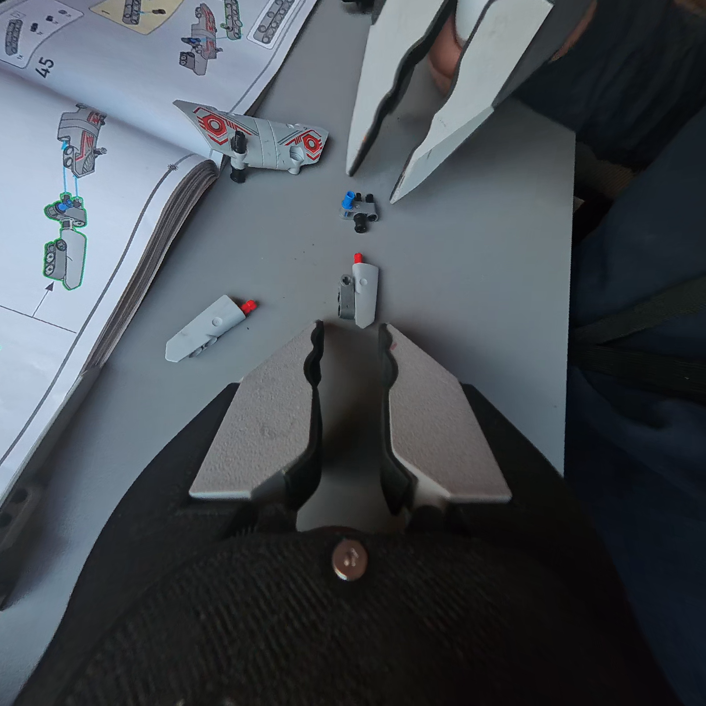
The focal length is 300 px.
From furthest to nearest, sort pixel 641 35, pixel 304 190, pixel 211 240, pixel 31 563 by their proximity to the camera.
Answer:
pixel 641 35
pixel 304 190
pixel 211 240
pixel 31 563

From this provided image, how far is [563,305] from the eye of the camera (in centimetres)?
20.1

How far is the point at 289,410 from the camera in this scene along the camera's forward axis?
0.084 m

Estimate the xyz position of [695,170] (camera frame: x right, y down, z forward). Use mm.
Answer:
(201, -107, 174)

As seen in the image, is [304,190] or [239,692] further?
[304,190]

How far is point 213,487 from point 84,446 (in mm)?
95

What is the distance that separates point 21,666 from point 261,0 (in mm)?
369

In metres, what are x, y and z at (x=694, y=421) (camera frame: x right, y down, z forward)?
(0.166, 0.033, 0.144)

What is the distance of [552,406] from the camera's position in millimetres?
178

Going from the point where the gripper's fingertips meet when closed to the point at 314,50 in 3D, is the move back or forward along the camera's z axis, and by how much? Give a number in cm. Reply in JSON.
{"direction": "forward", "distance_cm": 5.6}

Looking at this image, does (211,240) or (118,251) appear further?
(211,240)

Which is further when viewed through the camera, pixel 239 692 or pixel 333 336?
pixel 333 336

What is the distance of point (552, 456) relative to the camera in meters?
0.168

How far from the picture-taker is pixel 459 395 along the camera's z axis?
0.295 feet

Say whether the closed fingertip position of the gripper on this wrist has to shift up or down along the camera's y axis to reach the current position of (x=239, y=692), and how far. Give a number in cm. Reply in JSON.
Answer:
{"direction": "down", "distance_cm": 5.8}

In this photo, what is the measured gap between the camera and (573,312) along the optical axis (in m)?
0.215

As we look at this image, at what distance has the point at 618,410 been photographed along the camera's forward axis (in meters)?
0.173

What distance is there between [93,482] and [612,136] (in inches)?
17.33

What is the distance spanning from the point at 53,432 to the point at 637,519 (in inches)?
10.67

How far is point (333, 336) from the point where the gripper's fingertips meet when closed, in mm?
13

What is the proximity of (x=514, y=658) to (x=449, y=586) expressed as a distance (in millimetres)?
10

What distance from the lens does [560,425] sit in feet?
0.575

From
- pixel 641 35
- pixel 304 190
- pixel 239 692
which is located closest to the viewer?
pixel 239 692

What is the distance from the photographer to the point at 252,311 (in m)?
0.150

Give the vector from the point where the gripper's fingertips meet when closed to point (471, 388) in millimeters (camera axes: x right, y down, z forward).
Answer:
(37, 26, -60)

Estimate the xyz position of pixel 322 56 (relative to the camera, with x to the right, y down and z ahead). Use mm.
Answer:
(-22, -209, 209)

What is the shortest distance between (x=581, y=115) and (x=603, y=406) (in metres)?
0.252
